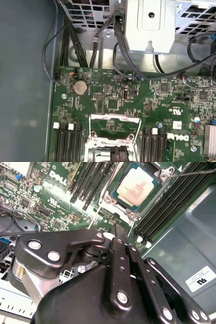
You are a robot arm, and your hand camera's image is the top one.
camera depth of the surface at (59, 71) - 0.24 m
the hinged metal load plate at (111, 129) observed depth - 0.23 m
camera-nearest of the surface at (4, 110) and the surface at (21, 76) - the surface at (4, 110)
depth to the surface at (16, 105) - 0.15 m
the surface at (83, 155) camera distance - 0.23 m
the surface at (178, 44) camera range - 0.25 m
